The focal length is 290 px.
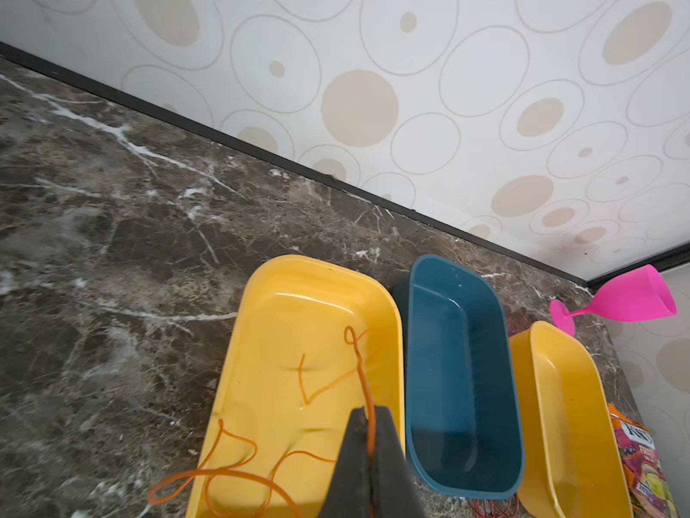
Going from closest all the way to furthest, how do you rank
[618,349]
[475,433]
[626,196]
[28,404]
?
[28,404]
[475,433]
[626,196]
[618,349]

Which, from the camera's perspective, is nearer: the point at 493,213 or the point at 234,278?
the point at 234,278

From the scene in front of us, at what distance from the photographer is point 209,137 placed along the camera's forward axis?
0.392 m

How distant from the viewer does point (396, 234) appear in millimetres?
462

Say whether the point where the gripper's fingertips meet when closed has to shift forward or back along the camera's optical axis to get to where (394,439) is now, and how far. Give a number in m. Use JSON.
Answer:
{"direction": "back", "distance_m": 0.017}

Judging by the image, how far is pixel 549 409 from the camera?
0.444m

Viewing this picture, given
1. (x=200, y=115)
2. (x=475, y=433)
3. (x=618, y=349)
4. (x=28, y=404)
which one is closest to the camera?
(x=28, y=404)

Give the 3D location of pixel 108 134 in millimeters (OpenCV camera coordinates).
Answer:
(-254, -126, 335)

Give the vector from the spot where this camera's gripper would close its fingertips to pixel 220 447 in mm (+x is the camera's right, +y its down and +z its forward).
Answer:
(-112, 99, 163)

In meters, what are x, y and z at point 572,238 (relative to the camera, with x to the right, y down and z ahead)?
(0.499, -0.042, 0.594)

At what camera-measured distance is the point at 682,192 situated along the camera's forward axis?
1.521 ft

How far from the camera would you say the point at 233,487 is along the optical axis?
0.250 meters

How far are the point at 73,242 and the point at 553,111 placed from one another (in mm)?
561

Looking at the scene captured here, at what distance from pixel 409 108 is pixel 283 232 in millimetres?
228

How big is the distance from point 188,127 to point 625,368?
995mm

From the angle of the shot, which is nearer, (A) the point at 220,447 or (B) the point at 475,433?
(A) the point at 220,447

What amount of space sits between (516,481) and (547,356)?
26.6 centimetres

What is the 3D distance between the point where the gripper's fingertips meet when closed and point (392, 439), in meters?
0.021

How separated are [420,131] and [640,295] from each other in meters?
0.443

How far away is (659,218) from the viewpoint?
523 mm

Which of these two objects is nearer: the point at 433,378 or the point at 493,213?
the point at 433,378

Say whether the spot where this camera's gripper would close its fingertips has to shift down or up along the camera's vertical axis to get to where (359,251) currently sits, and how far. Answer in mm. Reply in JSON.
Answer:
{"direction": "up", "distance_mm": 61}

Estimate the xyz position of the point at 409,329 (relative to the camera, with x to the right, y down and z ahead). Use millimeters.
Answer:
(72, 72, 313)

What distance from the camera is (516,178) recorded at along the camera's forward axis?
47.2cm

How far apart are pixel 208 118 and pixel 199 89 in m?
0.038

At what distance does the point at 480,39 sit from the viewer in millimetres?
311

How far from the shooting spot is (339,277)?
12.46 inches
